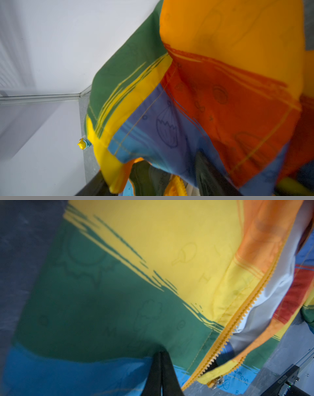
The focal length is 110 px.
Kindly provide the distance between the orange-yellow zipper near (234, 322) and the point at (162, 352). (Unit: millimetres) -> roughly 69mm
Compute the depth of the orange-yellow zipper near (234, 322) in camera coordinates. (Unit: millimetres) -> roughly 99mm
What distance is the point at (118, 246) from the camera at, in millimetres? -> roughly 54mm
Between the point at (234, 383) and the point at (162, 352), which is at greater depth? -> the point at (234, 383)
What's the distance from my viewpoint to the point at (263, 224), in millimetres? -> roughly 73mm
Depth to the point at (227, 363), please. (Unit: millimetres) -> roughly 115mm
